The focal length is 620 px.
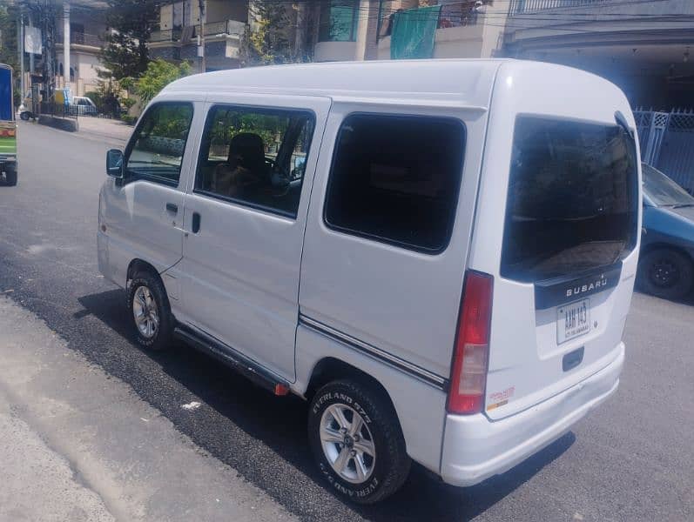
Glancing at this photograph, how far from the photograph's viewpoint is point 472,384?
2646 millimetres

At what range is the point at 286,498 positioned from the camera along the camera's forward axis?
325cm

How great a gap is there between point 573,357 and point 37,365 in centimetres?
383

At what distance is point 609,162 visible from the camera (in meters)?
3.25

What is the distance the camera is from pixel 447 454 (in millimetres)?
2691

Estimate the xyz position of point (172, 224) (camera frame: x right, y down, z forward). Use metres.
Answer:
(-1.23, -0.26, 4.39)

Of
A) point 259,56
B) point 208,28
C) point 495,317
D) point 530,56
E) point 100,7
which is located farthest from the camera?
point 100,7

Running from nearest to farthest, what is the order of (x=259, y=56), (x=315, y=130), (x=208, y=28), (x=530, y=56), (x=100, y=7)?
(x=315, y=130) → (x=530, y=56) → (x=259, y=56) → (x=208, y=28) → (x=100, y=7)

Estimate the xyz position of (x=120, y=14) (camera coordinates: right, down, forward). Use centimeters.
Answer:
(-1529, -1667, 4178)

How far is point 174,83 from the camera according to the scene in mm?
4727

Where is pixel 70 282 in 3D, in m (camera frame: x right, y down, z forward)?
(-2.98, 0.23, 6.67)

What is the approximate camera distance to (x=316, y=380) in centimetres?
349

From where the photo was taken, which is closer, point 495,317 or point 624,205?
point 495,317

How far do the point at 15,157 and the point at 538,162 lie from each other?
13027 millimetres

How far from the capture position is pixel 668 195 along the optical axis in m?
8.28

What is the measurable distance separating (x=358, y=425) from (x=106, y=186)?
334 centimetres

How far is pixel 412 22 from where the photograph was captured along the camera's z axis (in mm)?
19984

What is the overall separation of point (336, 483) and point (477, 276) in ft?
4.84

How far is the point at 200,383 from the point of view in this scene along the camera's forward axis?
454 cm

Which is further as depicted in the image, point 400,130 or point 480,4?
point 480,4

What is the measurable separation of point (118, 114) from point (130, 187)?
42.6 m

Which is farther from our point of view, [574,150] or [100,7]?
[100,7]

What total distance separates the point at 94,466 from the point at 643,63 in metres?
17.7
